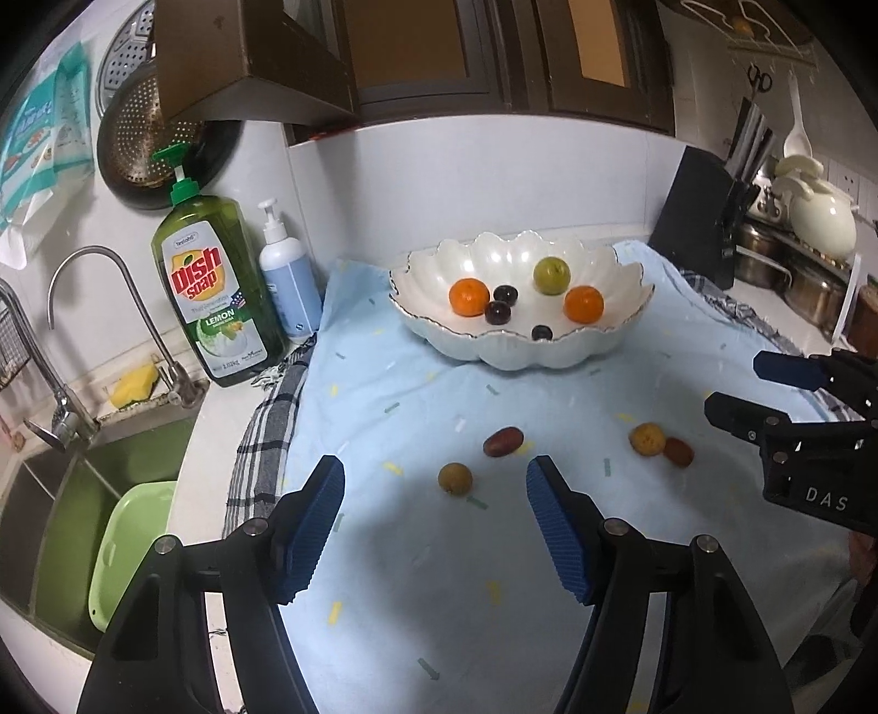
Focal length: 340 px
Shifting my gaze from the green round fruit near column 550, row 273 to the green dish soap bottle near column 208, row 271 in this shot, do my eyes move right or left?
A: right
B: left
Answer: B: left
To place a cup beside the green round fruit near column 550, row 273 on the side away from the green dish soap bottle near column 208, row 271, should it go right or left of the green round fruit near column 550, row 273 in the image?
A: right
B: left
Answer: A: right
